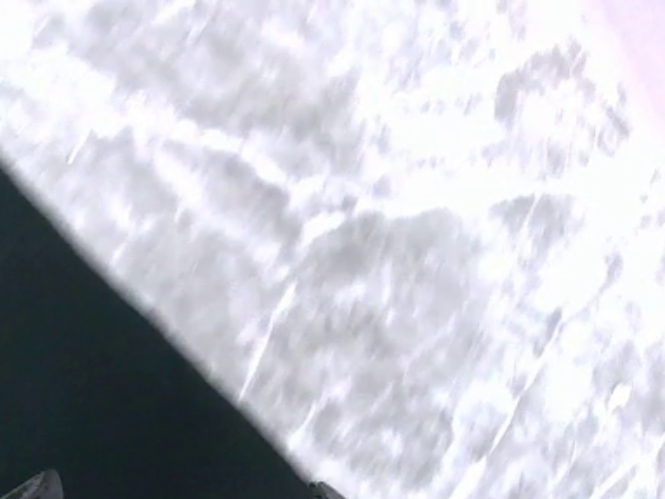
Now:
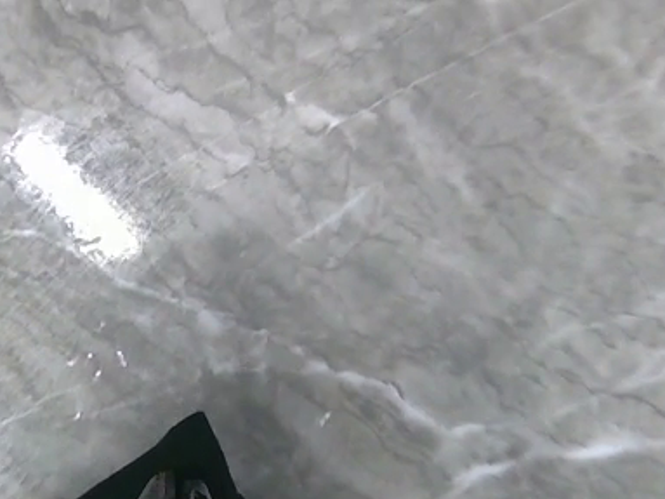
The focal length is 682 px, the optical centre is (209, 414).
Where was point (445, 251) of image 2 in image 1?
[280, 32]
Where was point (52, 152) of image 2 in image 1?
out of view
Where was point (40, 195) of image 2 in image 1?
out of view
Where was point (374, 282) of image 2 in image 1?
[226, 56]
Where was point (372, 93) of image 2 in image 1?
out of view
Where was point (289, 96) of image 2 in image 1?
out of view
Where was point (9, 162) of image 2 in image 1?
out of view
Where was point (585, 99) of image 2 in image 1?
out of view
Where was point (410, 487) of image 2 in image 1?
[269, 236]
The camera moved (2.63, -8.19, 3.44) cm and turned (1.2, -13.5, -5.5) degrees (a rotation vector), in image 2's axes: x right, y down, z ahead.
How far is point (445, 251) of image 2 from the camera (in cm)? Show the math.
Same point in image 1: (280, 32)
Lens distortion: small
With the camera's turn undone = (280, 32) rotated by (-1.2, 13.5, 5.5) degrees = (486, 45)
Disparity in y = 45 − 251 = -206 px
Pixels from centre = 45 − 414 = -369 px
Depth = (focal length × move down − pixels from centre × move ahead) ÷ disparity = (682 × (-8.19) − (-369) × 3.44) ÷ (-206) = (-5585.58 − (-1269.36)) ÷ (-206) = -4316.22 ÷ (-206) = 21.0 cm
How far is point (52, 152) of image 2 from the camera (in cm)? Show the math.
Same point in image 1: out of view, so can't triangulate
Estimated depth ≈ 19.1 cm
